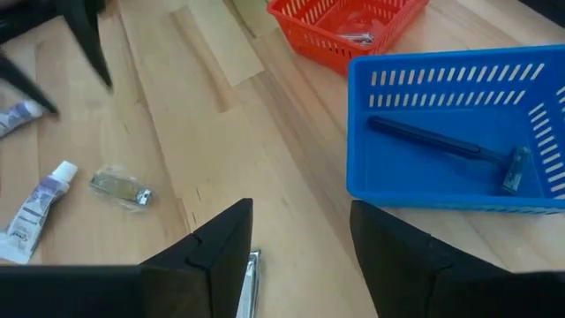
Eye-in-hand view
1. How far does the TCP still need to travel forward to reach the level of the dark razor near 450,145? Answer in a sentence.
Along the tool axis, the dark razor near 450,145 sits beyond the tool tip by 11.3 centimeters.
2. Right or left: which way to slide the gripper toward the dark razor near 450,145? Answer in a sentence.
To grasp the dark razor near 450,145, the jaws have to slide right.
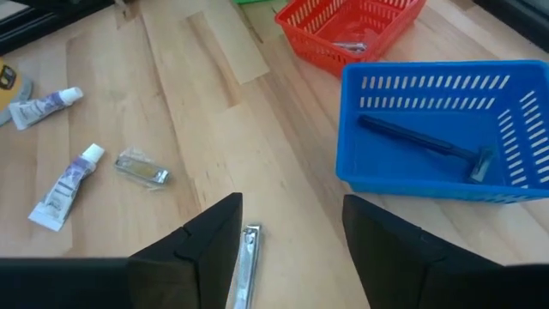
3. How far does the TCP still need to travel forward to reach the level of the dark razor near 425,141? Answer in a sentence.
Along the tool axis, the dark razor near 425,141 sits beyond the tool tip by 14.1 centimeters.
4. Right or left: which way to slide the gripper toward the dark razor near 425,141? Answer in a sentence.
To grasp the dark razor near 425,141, the jaws have to slide right.
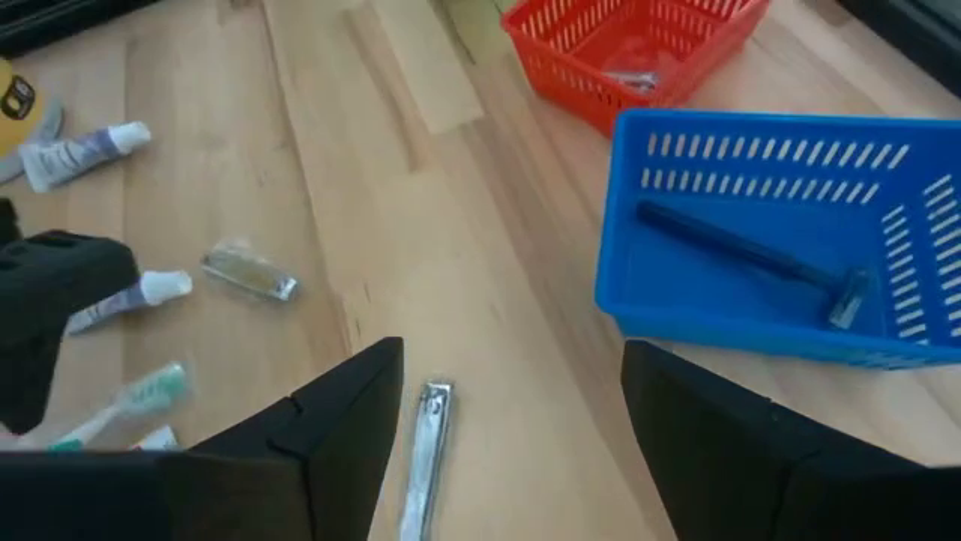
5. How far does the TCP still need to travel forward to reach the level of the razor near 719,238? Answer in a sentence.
Along the tool axis, the razor near 719,238 sits beyond the tool tip by 15.2 centimeters.
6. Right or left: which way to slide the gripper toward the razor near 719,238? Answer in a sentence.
To grasp the razor near 719,238, the jaws have to slide right.
